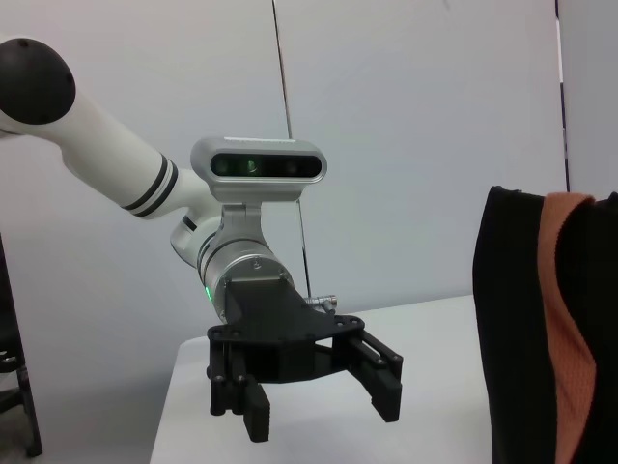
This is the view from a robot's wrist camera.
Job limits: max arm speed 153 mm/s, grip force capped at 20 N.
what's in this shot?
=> A white robot arm with a black gripper and a silver sensor unit hangs over a white table, with a black fabric item with an orange-brown strap on the right.
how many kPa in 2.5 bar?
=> 250 kPa
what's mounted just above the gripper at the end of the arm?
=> a silver, rounded sensor unit
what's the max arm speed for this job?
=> The max arm speed is 153 mm/s.
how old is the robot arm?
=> Can't tell its age from a photo.
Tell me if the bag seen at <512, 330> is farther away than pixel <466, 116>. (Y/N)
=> N
